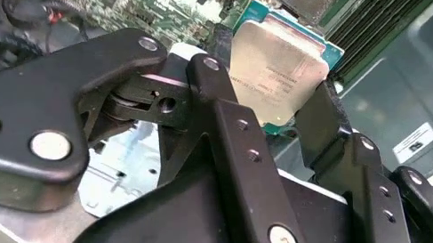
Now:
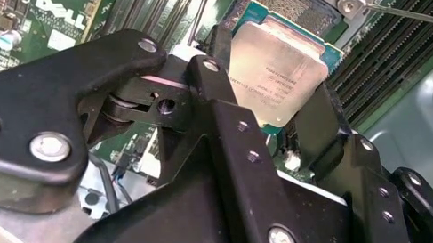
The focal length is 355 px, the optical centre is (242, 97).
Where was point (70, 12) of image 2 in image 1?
out of view
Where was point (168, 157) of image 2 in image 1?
on the gripper
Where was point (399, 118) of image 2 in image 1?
[395, 48]
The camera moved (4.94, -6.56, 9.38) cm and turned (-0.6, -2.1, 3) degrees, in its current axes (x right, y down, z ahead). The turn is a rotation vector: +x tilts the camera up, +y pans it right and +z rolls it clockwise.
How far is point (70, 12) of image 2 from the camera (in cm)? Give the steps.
Same point in image 1: out of view, so can't triangulate
Depth by eye ≈ 18.6 cm
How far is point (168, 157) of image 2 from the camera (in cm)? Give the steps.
Same point in image 1: it moves with the camera, so can't triangulate
Depth by eye ≈ 10.3 cm
